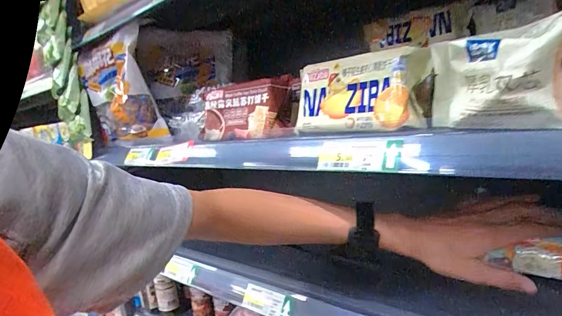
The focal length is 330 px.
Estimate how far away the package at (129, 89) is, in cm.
71.4
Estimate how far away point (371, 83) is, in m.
0.39
